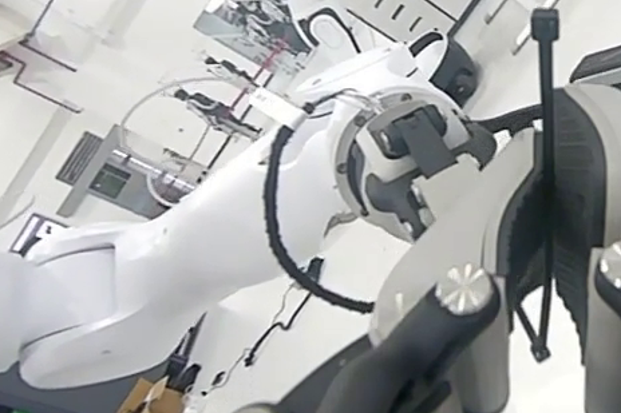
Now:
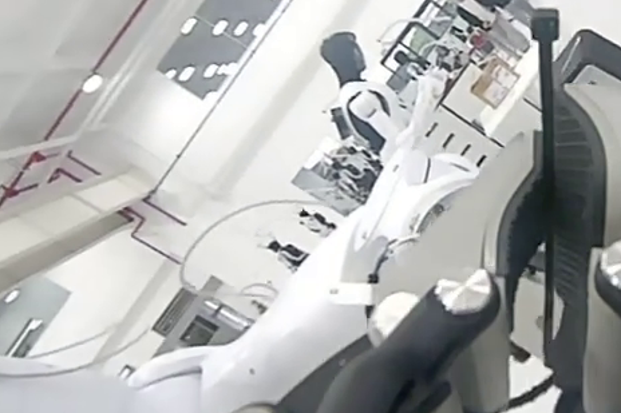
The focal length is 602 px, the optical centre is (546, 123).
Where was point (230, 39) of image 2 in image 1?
out of view
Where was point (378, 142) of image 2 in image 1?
out of view
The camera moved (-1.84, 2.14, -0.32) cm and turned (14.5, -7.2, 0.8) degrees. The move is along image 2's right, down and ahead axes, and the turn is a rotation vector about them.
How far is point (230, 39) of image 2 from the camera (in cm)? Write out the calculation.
In image 1: out of view, so can't triangulate
Depth ≈ 668.0 cm
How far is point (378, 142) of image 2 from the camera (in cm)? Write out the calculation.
In image 1: out of view, so can't triangulate
Depth ≈ 284.6 cm
